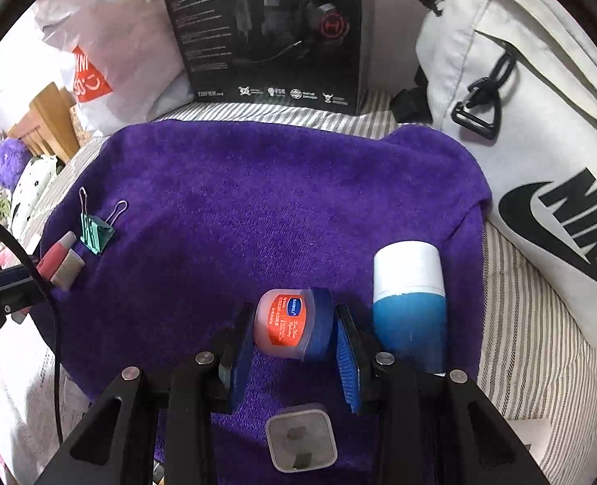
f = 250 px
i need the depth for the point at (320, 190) The depth is 17.0 cm.
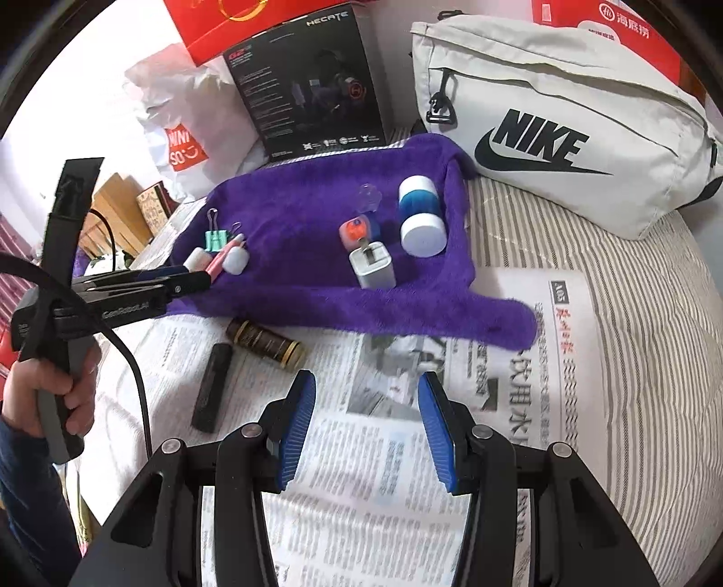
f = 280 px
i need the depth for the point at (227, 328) The depth is 22.4 cm.
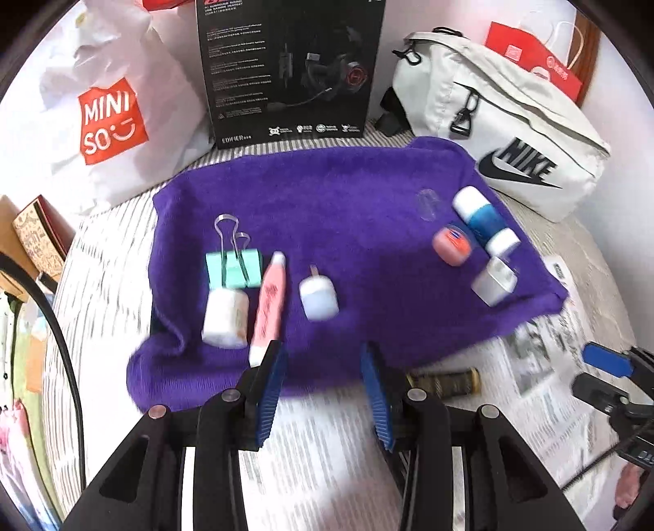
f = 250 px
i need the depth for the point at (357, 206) The depth is 23.3 cm.
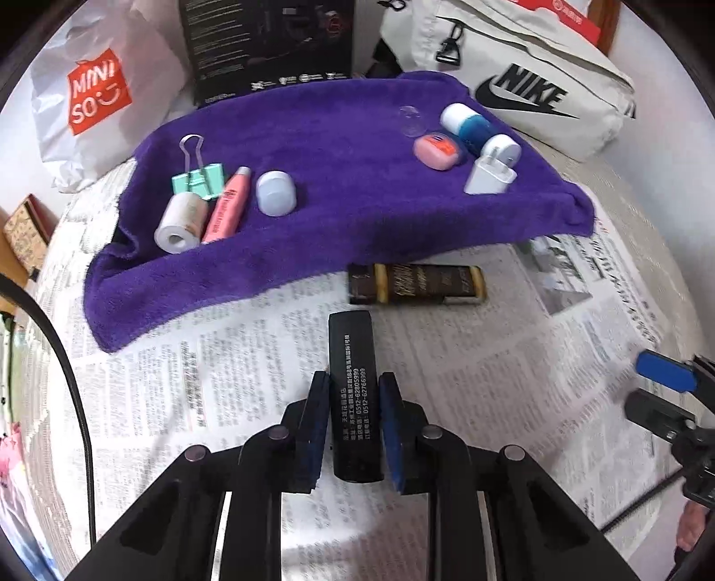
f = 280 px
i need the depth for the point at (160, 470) The depth is 10.0 cm.
